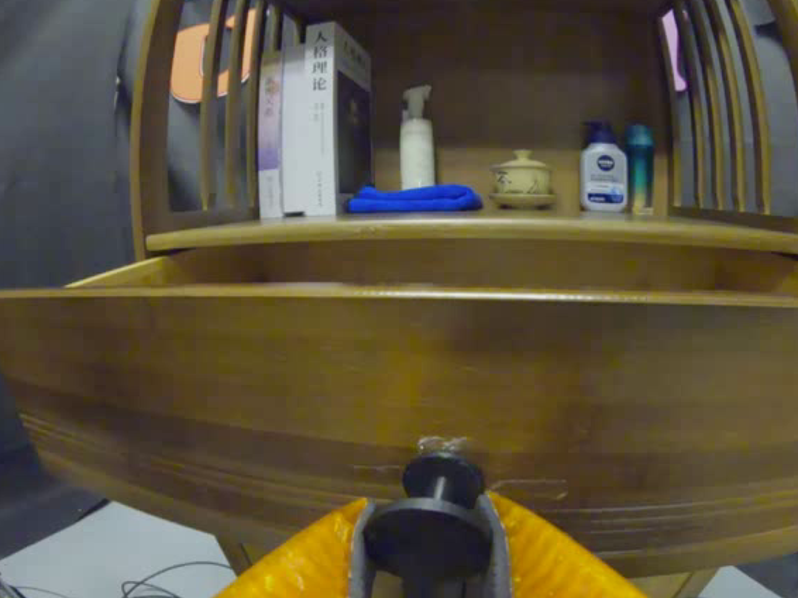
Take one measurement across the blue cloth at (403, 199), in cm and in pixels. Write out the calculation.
Actual span ≈ 14.7 cm
Endpoints: (347, 201), (479, 197)
Span in pixels = √((479 − 347)² + (201 − 197)²) = 132 px
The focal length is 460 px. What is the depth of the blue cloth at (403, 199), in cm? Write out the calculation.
Depth = focal length × actual span / span in pixels = 460 × 14.7 / 132 = 51.2 cm
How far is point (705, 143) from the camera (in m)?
0.434
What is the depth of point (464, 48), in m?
0.541
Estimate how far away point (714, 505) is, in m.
0.137
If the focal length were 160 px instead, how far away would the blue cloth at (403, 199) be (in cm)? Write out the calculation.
Depth = focal length × actual span / span in pixels = 160 × 14.7 / 132 = 17.8 cm
